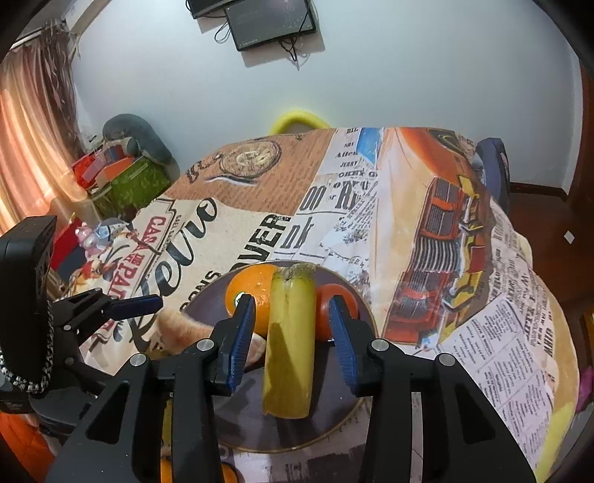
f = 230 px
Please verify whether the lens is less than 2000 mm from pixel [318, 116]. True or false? true
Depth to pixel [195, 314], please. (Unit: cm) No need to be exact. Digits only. 22
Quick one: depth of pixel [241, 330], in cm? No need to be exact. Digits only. 9
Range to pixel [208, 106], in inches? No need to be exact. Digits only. 43
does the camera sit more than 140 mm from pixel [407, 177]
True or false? true
